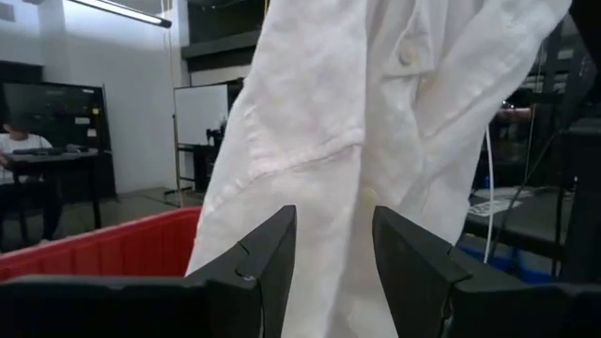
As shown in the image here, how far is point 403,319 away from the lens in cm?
8.6

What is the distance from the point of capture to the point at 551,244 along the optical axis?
2.343 feet

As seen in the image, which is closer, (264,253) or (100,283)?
(100,283)

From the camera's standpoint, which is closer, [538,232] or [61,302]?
[61,302]

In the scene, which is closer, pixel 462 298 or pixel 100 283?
pixel 100 283

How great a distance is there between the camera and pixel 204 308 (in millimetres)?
37

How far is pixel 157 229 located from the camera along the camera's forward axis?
49.3 cm

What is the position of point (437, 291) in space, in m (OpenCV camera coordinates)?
(0.030, 0.026, 0.066)

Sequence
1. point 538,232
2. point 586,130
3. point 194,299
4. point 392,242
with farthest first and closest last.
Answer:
point 538,232 → point 586,130 → point 392,242 → point 194,299

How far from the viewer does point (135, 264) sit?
0.462 meters

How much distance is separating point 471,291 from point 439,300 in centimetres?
1.2

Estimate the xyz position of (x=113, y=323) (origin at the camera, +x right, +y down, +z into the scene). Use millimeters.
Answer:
(-24, 19, 37)

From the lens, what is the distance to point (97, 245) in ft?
1.392

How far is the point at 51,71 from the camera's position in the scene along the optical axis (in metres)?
3.551

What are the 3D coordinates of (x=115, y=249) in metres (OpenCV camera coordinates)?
(-0.275, 0.113, 0.443)

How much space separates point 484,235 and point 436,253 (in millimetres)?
961

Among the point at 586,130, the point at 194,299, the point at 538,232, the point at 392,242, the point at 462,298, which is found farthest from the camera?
the point at 538,232

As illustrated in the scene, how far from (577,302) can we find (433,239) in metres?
0.045

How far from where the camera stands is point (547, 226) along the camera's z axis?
30.87 inches

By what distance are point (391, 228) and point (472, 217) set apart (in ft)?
3.145

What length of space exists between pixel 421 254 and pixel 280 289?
36 mm

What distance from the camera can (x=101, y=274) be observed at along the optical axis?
42.7 centimetres
